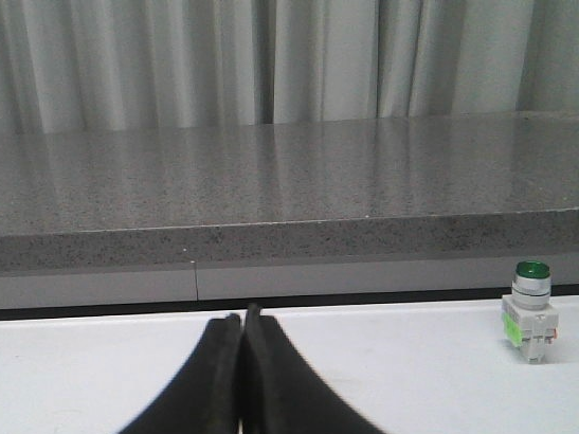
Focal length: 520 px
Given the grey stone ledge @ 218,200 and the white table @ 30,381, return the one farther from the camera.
The grey stone ledge.
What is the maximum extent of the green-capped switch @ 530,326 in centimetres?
8.6 cm.
